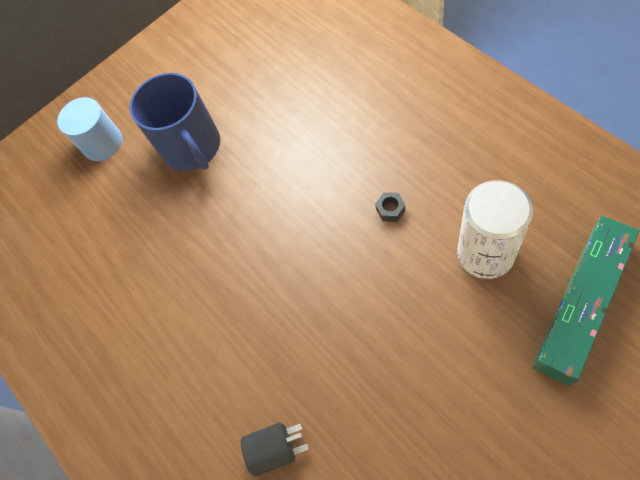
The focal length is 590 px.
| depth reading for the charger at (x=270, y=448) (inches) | 23.7 |
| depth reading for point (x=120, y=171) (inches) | 32.4 |
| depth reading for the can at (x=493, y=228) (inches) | 22.7 |
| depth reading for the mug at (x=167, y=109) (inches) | 31.8 |
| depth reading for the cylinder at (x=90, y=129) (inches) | 30.6 |
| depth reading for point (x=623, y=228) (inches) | 25.4 |
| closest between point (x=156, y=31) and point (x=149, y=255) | point (x=149, y=255) |
